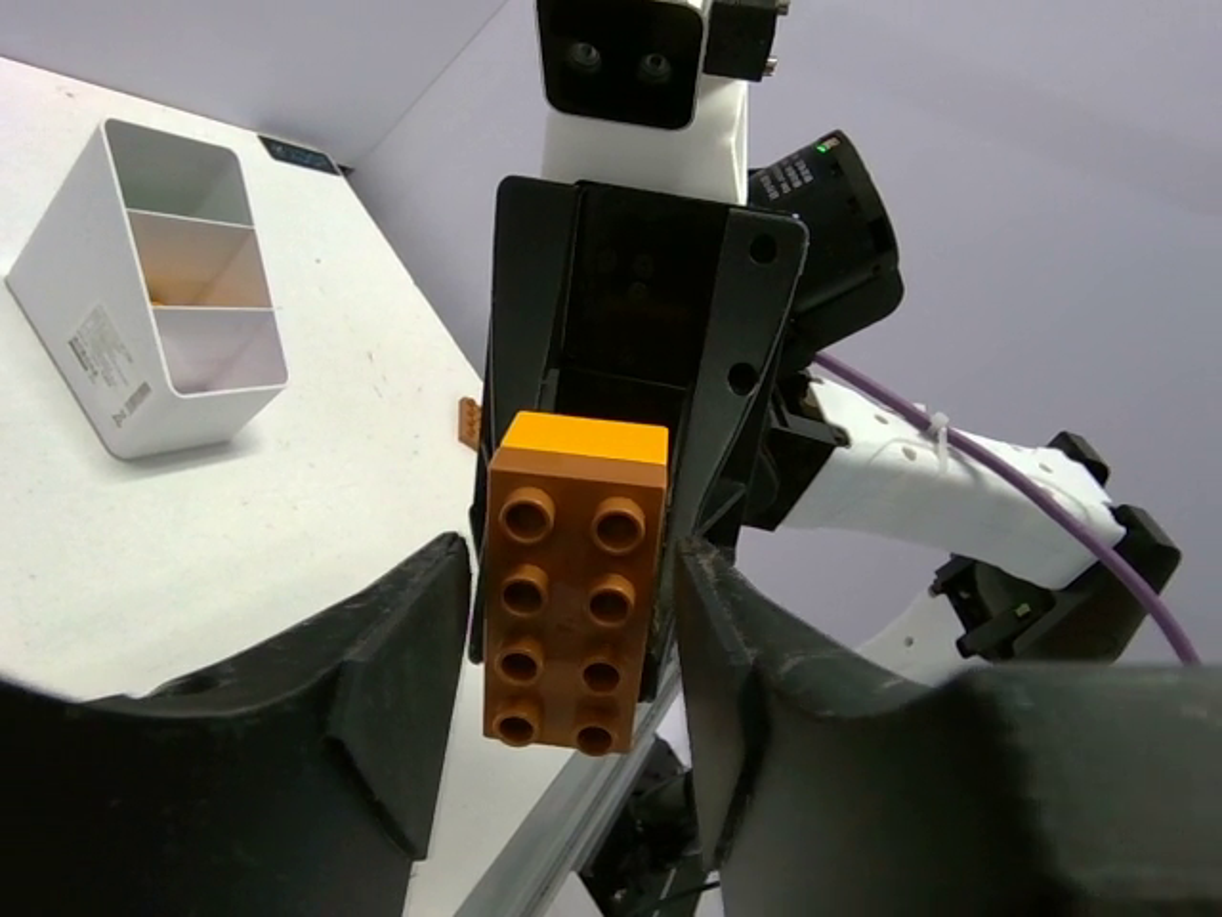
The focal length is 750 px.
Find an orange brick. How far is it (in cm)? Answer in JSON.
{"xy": [577, 583], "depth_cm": 14.0}
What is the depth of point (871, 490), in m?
0.352
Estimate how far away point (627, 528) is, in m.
0.134
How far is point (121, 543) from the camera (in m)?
0.428
